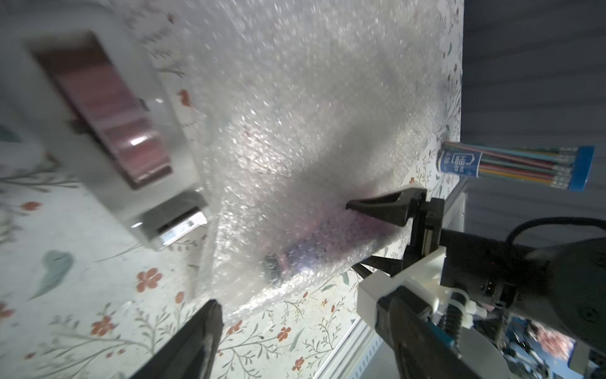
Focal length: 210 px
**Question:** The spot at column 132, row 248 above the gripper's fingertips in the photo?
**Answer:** yes

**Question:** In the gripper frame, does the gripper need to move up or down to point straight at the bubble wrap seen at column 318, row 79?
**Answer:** up

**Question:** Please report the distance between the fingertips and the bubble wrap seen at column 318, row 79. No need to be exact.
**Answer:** 0.21 metres

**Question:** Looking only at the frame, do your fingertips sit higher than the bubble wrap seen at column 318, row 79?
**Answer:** no

